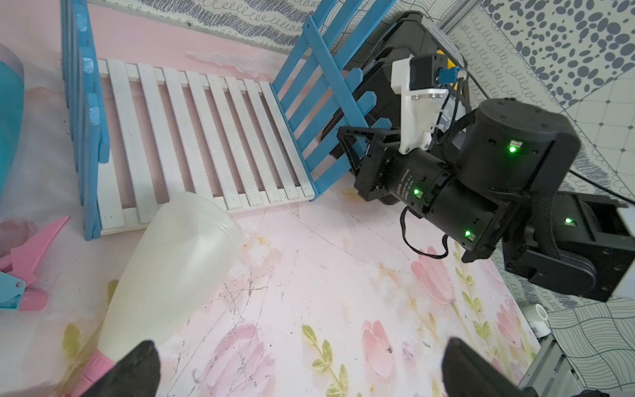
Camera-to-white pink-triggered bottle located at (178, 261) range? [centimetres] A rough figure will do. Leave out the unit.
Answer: 23
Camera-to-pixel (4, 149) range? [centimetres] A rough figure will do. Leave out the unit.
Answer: 22
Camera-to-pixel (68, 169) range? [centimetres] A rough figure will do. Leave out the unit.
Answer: 28
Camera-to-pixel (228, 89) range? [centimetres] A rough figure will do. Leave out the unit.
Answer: 44
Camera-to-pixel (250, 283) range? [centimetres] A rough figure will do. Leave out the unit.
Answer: 34
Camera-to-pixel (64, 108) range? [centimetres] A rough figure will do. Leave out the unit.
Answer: 30
